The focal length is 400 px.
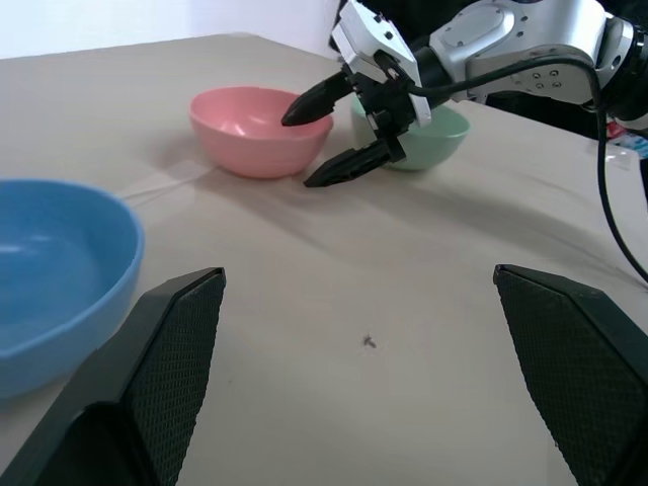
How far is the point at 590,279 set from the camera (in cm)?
32.8

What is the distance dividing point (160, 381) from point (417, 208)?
0.337 meters

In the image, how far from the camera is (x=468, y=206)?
396 millimetres

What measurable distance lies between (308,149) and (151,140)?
0.178 m

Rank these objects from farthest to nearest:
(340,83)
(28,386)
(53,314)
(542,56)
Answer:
(340,83) > (542,56) > (53,314) > (28,386)

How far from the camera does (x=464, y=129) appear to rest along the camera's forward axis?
0.418 meters

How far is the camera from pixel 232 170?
0.373 meters

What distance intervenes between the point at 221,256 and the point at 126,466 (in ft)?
0.757

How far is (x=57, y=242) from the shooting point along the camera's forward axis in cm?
24.8

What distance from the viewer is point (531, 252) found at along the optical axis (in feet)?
1.138

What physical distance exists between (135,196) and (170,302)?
29.2cm

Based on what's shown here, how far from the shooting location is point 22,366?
0.531 ft

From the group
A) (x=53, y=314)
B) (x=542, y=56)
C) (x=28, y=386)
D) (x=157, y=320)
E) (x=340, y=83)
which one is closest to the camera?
(x=157, y=320)

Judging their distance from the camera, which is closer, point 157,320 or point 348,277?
point 157,320

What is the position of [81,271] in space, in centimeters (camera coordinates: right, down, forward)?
(-15.0, 1.6, 24.4)

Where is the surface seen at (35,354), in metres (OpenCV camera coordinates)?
(-0.117, 0.045, 0.160)

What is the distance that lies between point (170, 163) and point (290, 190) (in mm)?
120

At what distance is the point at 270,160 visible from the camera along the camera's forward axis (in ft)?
1.151

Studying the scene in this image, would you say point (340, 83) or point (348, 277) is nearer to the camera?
point (348, 277)

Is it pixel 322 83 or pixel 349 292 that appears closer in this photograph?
pixel 349 292

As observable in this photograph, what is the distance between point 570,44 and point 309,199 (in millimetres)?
227

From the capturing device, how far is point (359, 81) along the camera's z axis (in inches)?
12.15

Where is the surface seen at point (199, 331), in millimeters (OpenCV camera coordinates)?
(-26, 18, 83)
